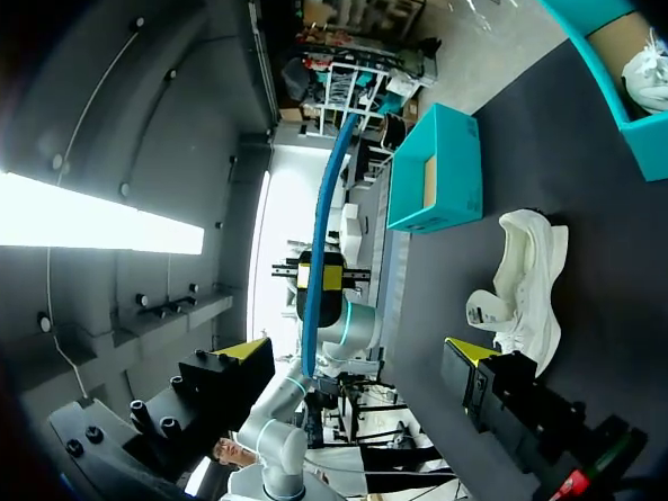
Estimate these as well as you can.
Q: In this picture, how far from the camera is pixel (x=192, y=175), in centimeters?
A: ~324.4 centimeters
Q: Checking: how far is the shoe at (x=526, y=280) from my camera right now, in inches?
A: ~9.2 inches
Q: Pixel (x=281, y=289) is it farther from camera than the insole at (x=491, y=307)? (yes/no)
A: yes
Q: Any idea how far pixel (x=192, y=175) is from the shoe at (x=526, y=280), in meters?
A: ~4.175 meters
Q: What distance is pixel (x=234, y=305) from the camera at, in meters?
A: ~4.856 meters
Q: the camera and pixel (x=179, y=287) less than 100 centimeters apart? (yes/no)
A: no
